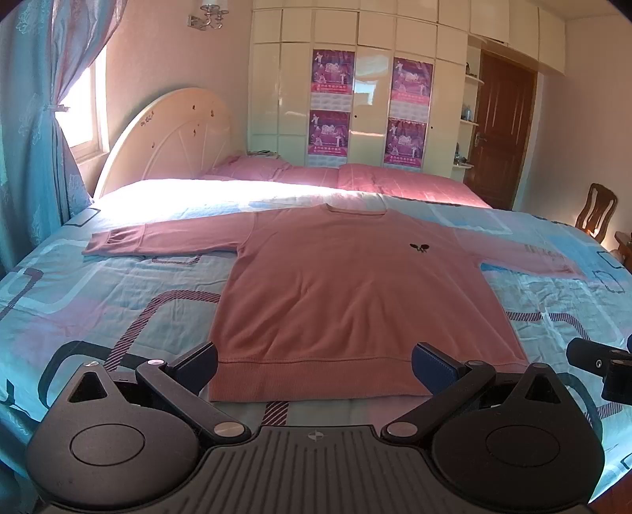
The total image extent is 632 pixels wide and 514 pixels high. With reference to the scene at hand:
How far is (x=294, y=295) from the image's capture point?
1.509ft

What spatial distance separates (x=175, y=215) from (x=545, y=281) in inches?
36.46

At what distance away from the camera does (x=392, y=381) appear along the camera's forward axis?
334 millimetres

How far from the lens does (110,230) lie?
23.58 inches

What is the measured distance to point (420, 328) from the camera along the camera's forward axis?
0.408m

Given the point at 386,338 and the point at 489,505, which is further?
the point at 386,338

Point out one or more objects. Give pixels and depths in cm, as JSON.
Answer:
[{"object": "pink long-sleeved sweater", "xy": [348, 289], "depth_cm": 47.9}, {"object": "cream headboard", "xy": [166, 138], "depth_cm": 127.1}]

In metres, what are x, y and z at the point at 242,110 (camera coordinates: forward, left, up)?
(2.302, 0.629, 1.537)

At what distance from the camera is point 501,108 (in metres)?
2.378

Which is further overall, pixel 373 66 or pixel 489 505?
pixel 373 66

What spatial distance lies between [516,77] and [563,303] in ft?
11.022

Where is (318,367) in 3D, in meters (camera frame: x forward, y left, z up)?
(0.349, -0.008, -0.106)

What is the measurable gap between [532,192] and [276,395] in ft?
12.579

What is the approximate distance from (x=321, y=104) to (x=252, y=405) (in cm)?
279.4

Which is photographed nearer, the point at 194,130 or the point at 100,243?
the point at 100,243

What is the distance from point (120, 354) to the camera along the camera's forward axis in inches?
13.03

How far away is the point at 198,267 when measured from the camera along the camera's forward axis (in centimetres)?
51.7

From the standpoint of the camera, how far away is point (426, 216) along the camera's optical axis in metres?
0.770
